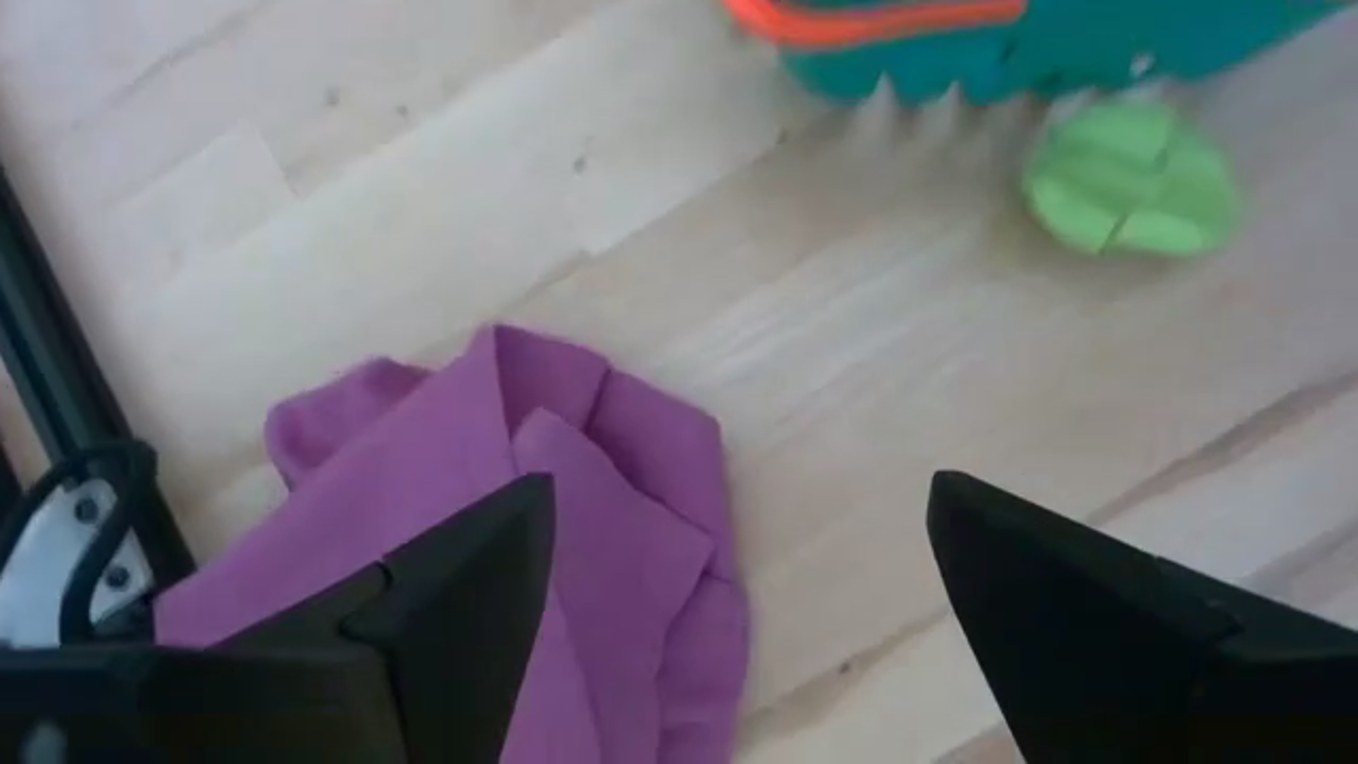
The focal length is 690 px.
The camera defines the axes x right, y down, z forward. What's the position of the green ball relative to it in m?
[0.149, -0.069, 0.228]

